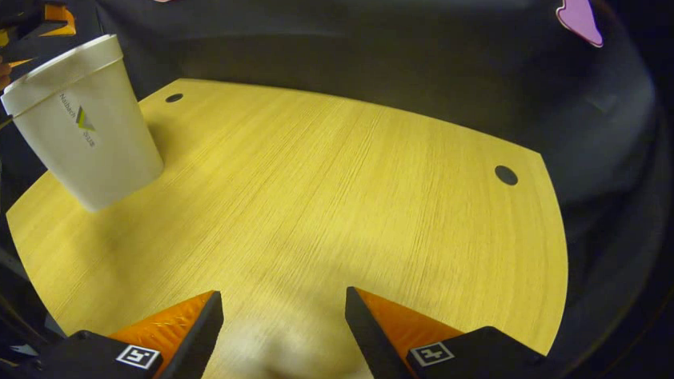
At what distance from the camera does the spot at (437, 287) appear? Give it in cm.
Approx. 26.9 centimetres.

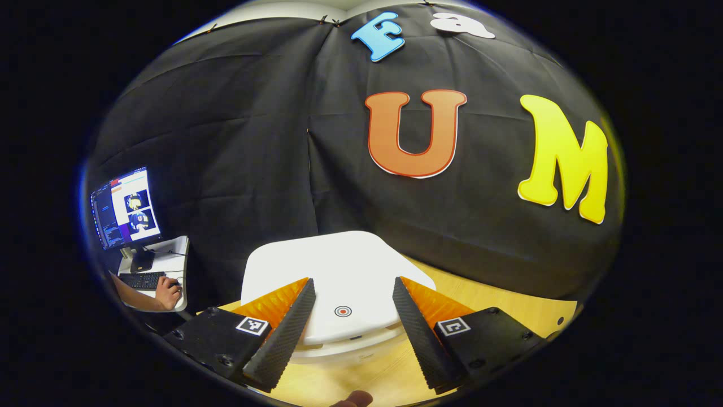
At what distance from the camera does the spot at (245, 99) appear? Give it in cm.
Approx. 47.0 centimetres.

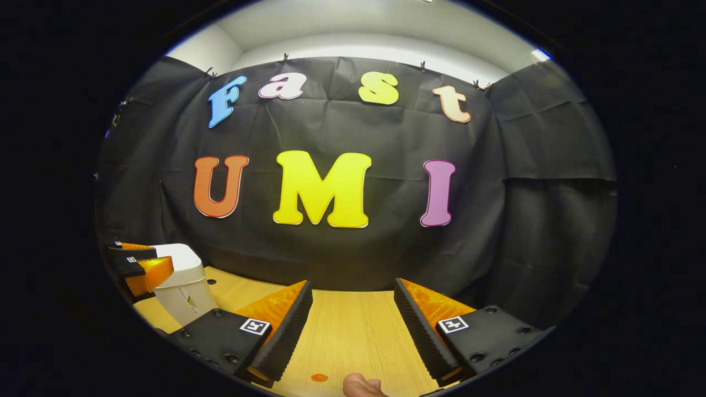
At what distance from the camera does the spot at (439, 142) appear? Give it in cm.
Approx. 64.0 centimetres.

